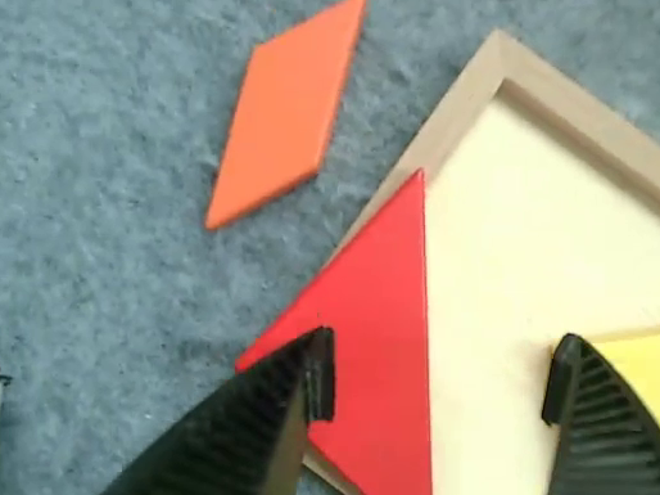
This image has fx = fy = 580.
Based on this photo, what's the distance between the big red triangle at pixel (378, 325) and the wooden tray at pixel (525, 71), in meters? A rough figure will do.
about 0.08 m
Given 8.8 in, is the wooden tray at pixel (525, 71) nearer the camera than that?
yes
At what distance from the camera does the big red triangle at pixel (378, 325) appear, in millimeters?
about 140 mm
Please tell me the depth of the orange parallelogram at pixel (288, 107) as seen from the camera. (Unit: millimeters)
about 154 mm
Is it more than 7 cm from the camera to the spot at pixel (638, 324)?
yes
